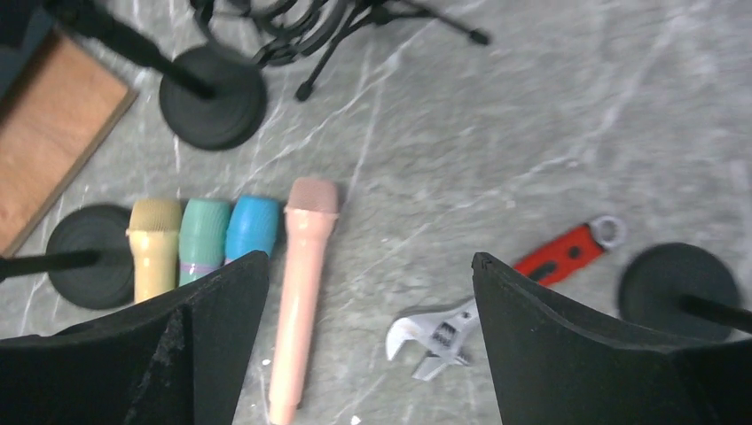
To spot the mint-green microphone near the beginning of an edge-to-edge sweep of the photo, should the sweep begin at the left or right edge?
Left
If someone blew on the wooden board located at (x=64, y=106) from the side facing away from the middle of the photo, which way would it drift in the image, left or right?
Right
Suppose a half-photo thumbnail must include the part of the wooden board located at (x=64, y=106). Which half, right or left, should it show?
Left
